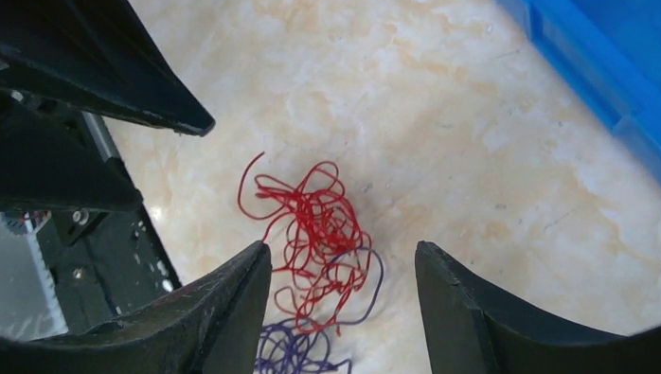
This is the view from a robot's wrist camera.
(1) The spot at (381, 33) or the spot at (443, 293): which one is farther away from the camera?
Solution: spot at (381, 33)
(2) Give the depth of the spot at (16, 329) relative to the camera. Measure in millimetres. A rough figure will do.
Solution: 401
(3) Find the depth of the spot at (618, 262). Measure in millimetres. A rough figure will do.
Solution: 202
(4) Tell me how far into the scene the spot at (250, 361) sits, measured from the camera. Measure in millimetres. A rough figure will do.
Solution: 118
